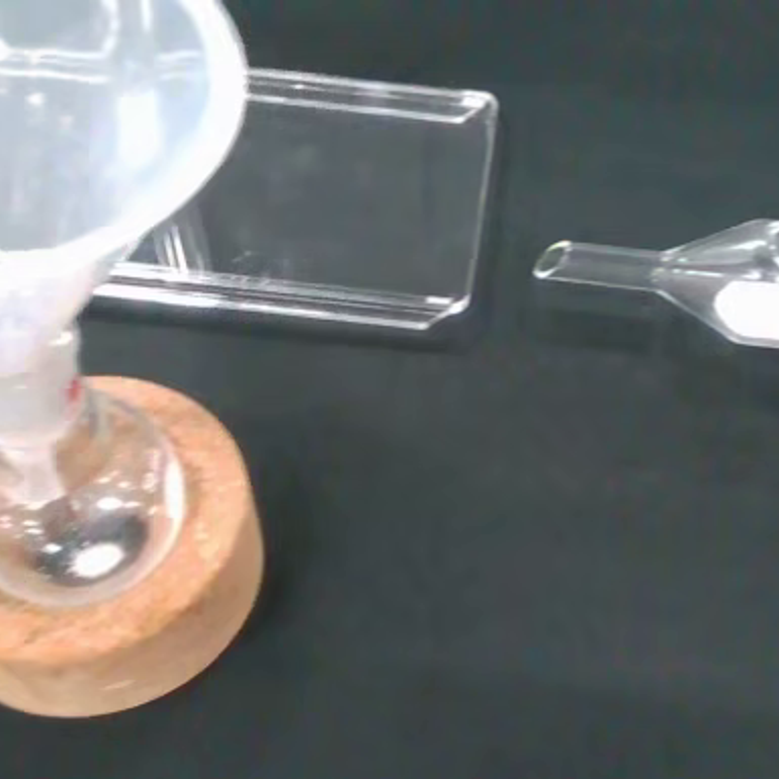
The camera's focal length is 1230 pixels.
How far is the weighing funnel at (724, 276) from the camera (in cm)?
37.1
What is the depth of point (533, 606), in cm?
31.6
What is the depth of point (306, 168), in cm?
40.0
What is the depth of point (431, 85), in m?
0.425
